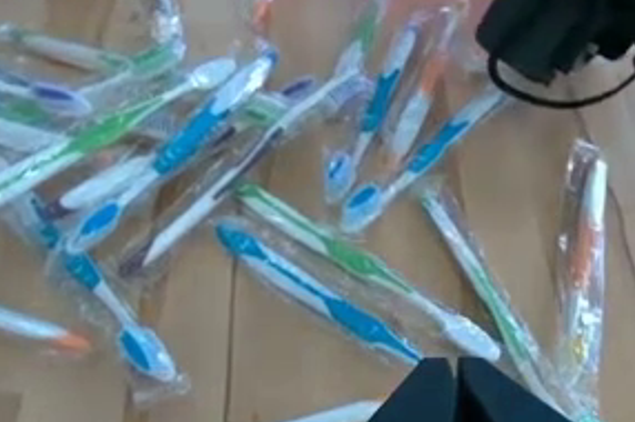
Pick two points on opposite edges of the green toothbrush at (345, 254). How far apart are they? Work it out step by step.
Actual size ~ 16.4 cm
Opposite edges: (243, 187), (499, 355)
Apparent size = sqrt((499 - 243)**2 + (355 - 187)**2) = 306 px
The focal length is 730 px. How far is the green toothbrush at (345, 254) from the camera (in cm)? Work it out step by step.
Distance = focal length * actual size / apparent size = 730 * 16.4 / 306 = 39.1 cm
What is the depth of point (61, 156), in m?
0.361
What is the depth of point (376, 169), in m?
0.425
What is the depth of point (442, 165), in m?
0.441
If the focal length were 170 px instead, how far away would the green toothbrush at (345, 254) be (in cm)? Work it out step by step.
Distance = focal length * actual size / apparent size = 170 * 16.4 / 306 = 9.1 cm
